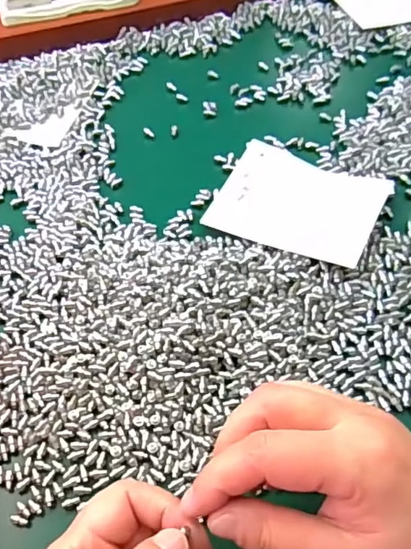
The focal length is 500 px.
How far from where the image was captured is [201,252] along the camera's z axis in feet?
1.144

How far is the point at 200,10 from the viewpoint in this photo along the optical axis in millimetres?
526

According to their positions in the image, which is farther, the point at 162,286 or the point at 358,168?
the point at 358,168

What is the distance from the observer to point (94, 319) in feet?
1.042

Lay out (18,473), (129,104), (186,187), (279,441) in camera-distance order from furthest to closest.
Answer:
(129,104), (186,187), (18,473), (279,441)

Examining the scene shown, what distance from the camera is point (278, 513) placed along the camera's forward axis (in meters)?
0.193

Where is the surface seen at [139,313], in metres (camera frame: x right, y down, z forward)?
(-0.042, 0.025, 0.314)

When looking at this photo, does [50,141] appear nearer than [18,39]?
Yes

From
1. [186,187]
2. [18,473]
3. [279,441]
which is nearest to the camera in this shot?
[279,441]

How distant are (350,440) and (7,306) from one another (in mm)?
236

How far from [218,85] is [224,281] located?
0.224 metres

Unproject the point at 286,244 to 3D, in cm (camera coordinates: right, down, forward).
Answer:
(5.4, -1.8, 35.8)

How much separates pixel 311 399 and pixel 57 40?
43.4 cm

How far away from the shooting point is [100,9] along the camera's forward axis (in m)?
0.492

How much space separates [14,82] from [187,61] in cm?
15.8

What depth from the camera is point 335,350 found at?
316 millimetres

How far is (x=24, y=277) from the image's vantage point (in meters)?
0.341

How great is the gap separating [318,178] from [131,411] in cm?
22.7

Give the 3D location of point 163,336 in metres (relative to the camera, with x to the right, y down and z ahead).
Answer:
(-0.026, 0.038, 0.301)

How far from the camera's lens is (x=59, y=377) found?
29.4 centimetres

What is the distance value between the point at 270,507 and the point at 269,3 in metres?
0.496

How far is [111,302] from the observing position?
32.3cm
